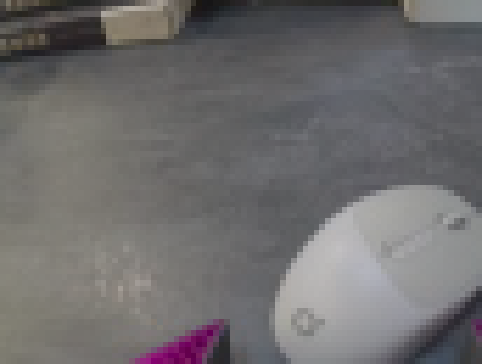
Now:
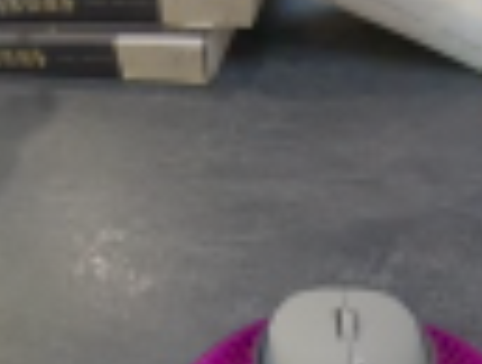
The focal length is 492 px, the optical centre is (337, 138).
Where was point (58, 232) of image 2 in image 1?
[63, 145]
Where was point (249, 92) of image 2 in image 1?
[205, 37]
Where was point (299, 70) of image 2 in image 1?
[243, 19]
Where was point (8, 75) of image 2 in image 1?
[16, 59]
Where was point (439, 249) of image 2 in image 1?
[350, 114]
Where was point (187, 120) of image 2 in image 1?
[158, 62]
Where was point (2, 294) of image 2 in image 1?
[19, 193]
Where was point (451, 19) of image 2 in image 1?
out of view
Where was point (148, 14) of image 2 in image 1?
out of view
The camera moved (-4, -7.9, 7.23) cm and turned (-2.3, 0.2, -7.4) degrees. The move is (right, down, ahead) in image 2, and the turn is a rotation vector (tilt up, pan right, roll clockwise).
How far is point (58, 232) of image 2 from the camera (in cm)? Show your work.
In image 1: (63, 145)
Lens distortion: too large to triangulate
Depth by eye: about 22.1 cm
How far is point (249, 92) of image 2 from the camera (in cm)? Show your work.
In image 1: (205, 37)
Lens distortion: too large to triangulate
Depth by eye: about 30.0 cm
